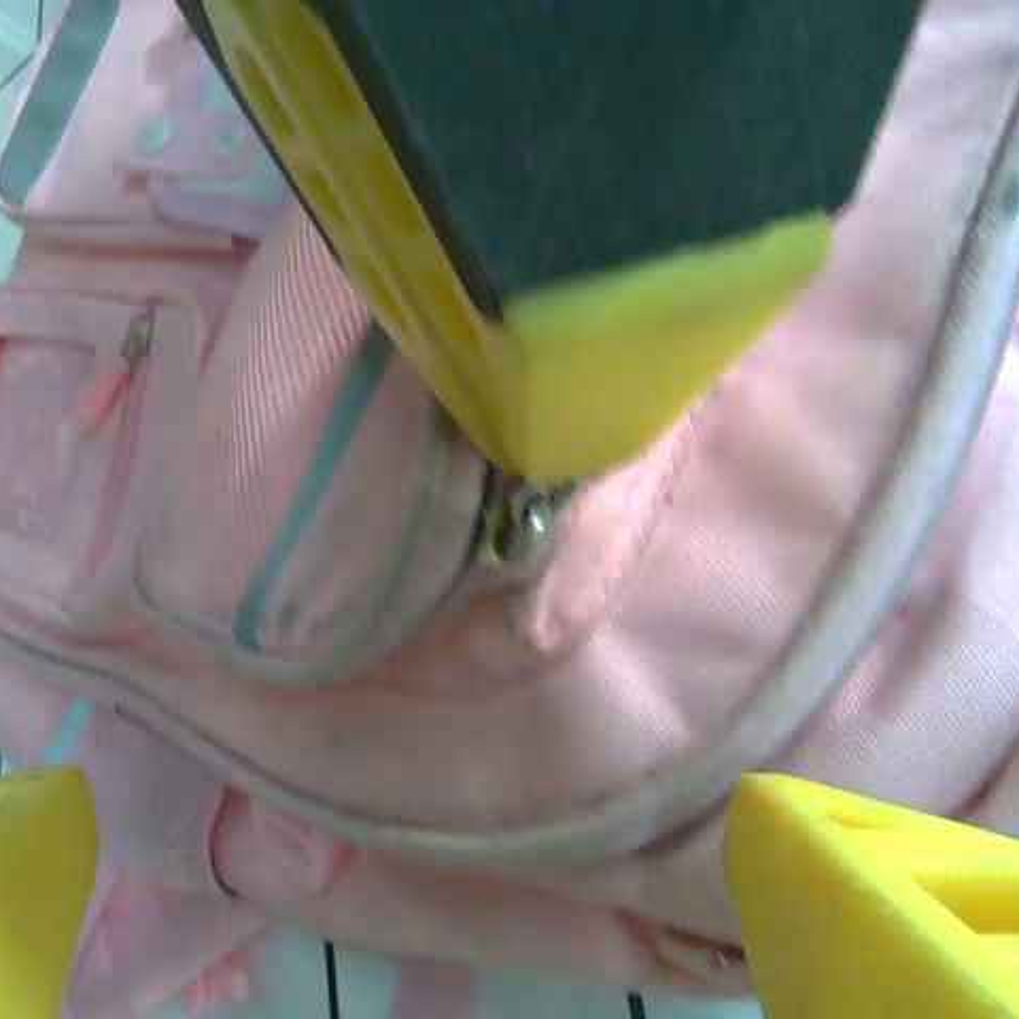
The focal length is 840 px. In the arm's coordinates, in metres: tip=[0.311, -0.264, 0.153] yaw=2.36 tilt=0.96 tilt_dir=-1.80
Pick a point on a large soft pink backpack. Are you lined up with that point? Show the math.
Large soft pink backpack: at (404, 699)
Spot straight below the gripper: (604, 808)
Gap right in the picture ≈ -0.040 m
Gap up in the picture ≈ 0.020 m
Picture right, in the arm's axes = (cos(yaw), sin(yaw)) = (cos(2.36), sin(2.36)) = (-0.710, 0.704)
Picture up, in the arm's axes = (-sin(yaw), cos(yaw)) = (-0.704, -0.710)
Move = gap right * picture right + gap up * picture up = -0.040 * (-0.710, 0.704) + 0.020 * (-0.704, -0.710) = (0.014, -0.042) m
Target = tip + move = (0.311, -0.264) + (0.014, -0.042) = (0.325, -0.306) m
Distance to move = sqrt(0.014^2 + (-0.042)^2) = 0.044 m
Lined up (within 0.02 m)? 0.044 >= 0.02, so no
